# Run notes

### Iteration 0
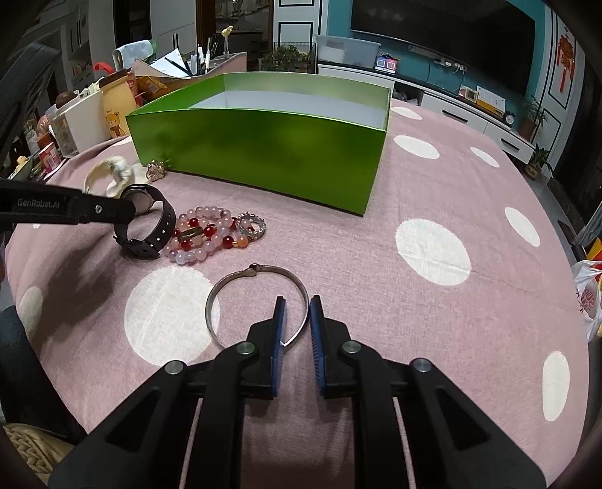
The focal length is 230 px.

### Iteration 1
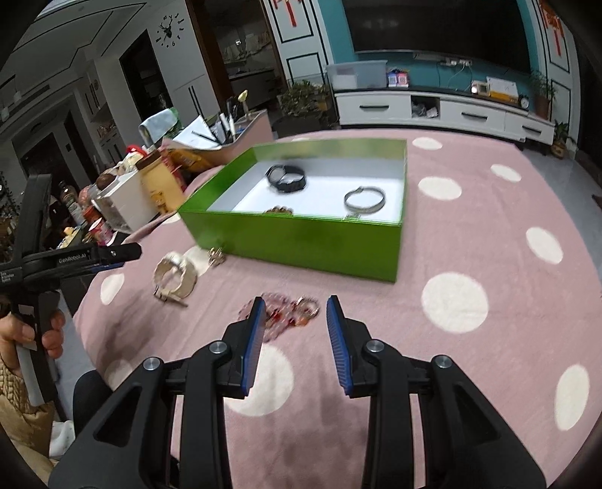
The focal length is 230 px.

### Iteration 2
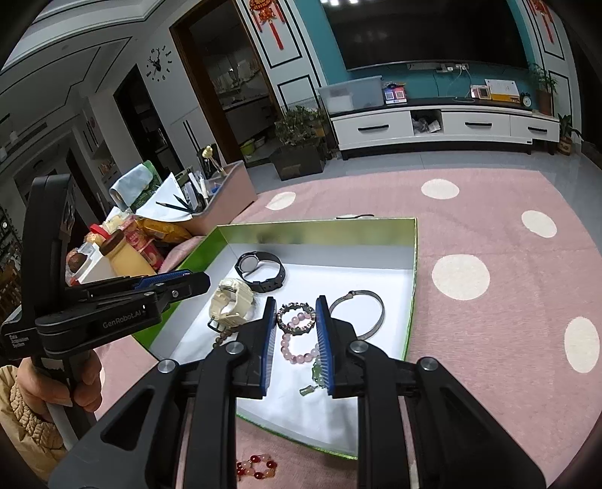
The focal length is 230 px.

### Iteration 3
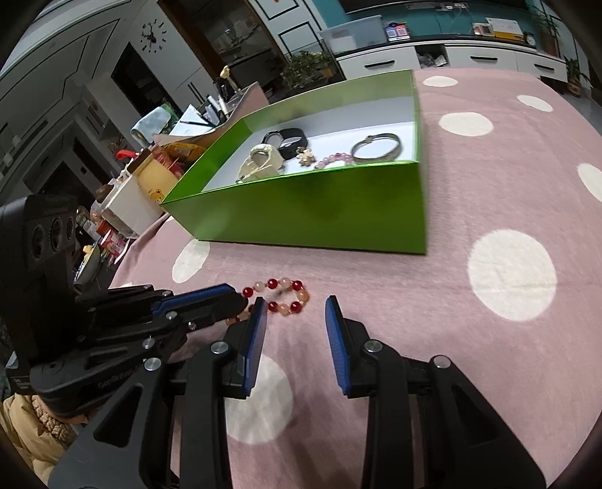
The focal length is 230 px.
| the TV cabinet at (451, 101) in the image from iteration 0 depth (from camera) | 122 cm |
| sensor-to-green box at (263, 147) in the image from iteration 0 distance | 16 cm |
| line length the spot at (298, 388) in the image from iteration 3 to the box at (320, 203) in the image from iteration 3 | 12 cm |
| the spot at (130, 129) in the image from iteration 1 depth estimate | 257 cm |
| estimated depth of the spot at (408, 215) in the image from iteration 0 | 19 cm |
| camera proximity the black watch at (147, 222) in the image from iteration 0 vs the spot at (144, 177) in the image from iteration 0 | The black watch at (147, 222) in the image from iteration 0 |
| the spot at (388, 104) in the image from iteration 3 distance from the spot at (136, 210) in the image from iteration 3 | 50 cm |
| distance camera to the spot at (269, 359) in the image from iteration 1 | 19 cm |
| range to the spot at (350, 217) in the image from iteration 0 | 18 cm |
